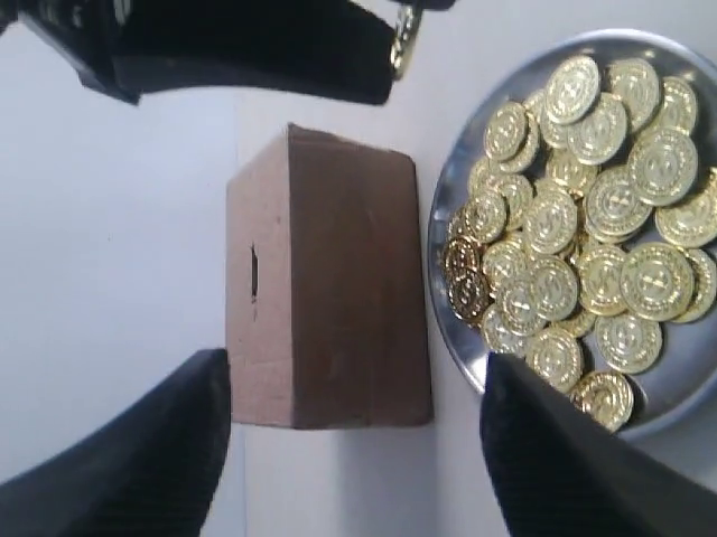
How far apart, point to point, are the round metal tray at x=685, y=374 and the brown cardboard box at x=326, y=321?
196mm
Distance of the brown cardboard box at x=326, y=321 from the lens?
352mm
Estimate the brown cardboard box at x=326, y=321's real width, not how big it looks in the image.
157mm
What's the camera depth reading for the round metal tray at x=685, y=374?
237mm
